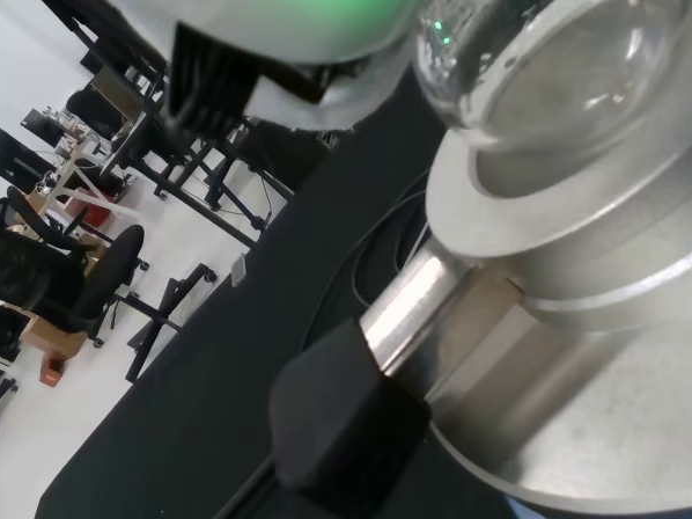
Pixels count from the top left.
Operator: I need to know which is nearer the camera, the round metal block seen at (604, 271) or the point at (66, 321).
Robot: round metal block seen at (604, 271)
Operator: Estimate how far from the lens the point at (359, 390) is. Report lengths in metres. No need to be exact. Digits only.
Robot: 0.14
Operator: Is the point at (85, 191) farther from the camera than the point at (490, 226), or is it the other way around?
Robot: point at (85, 191)
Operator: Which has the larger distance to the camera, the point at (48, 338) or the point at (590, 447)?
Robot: point at (48, 338)
